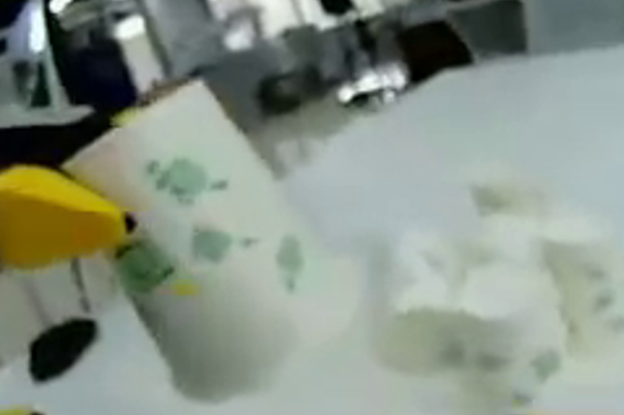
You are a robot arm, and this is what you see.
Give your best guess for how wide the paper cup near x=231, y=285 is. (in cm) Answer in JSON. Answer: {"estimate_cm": 5}
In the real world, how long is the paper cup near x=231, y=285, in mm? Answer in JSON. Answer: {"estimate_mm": 79}
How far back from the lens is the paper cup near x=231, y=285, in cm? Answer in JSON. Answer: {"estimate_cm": 15}
